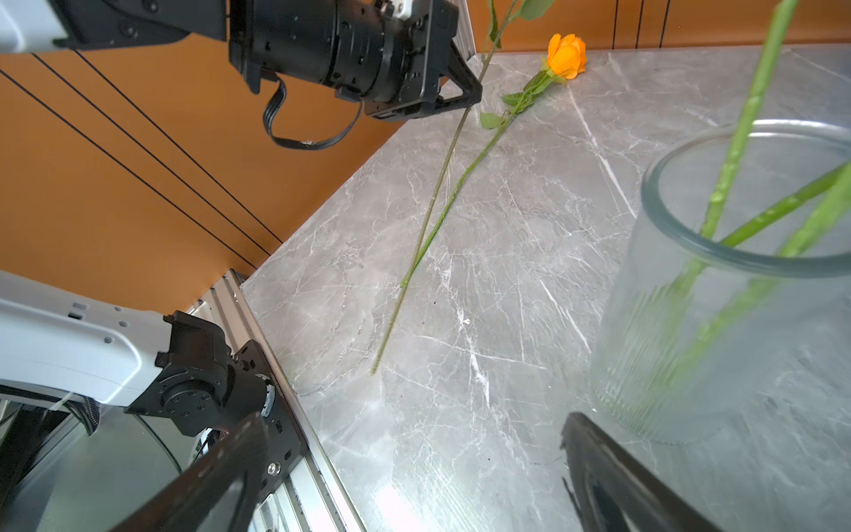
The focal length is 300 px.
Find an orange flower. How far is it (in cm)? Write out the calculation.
Pixel: (565, 52)
Endpoints: (548, 56), (585, 57)
Size in the image = sqrt((585 - 548)^2 + (57 - 56)^2) = 37 px
True size: about 5.8 cm
Distance = focal length * true size / size in the image = 300 * 5.8 / 37 = 47.0 cm
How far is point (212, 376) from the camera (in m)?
0.289
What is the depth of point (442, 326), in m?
0.346
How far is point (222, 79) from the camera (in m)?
0.484
